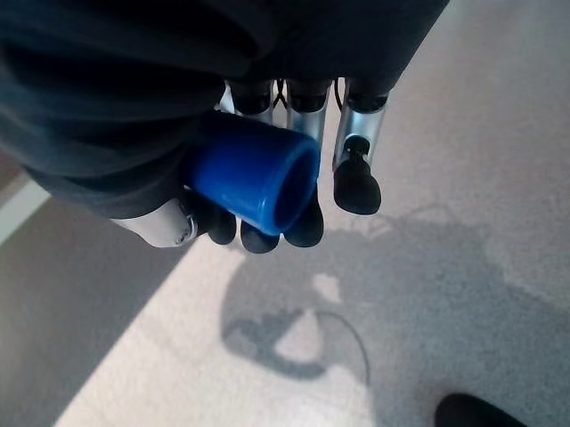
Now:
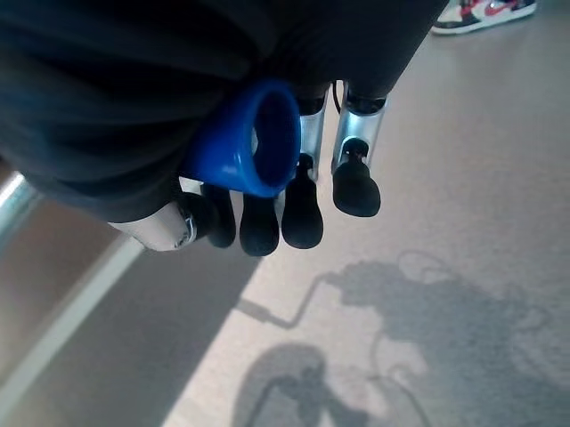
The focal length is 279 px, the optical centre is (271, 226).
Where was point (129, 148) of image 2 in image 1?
on the gripper
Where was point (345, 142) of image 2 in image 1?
on the gripper
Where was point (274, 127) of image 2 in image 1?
moved
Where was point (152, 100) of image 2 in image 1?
on the gripper
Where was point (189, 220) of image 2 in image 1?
on the gripper
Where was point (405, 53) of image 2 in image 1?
on the gripper
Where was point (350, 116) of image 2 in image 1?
on the gripper
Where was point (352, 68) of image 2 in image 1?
on the gripper
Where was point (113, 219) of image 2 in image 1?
on the gripper
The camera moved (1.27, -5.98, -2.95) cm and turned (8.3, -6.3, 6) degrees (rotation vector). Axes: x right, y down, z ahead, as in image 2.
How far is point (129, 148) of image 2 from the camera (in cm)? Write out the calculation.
Match in image 1: it moves with the camera, so can't triangulate
Estimated depth ≈ 5.5 cm
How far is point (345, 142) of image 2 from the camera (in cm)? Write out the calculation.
Match in image 1: it moves with the camera, so can't triangulate
Estimated depth ≈ 13.0 cm
